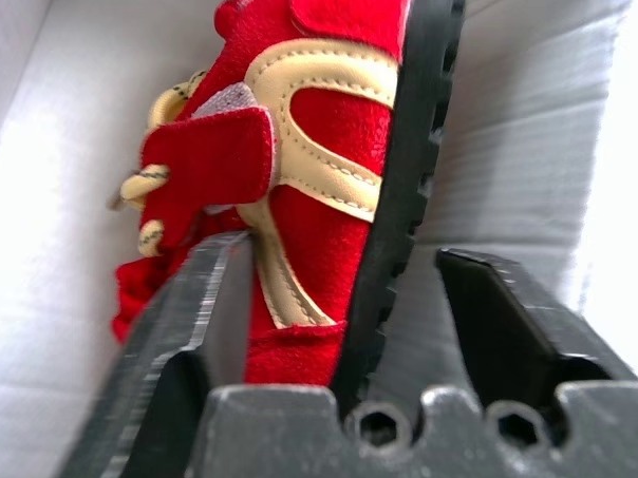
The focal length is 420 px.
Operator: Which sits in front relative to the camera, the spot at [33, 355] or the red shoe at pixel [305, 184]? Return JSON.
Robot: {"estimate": "red shoe at pixel [305, 184]"}
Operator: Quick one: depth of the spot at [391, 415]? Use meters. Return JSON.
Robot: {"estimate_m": 0.060}
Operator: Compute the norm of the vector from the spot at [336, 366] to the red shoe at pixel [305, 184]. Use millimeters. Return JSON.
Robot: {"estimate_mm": 44}
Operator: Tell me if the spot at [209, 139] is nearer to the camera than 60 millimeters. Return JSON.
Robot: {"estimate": false}
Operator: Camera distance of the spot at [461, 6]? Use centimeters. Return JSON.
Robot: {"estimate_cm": 9.6}
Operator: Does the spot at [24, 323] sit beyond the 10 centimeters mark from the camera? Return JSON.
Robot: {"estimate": true}
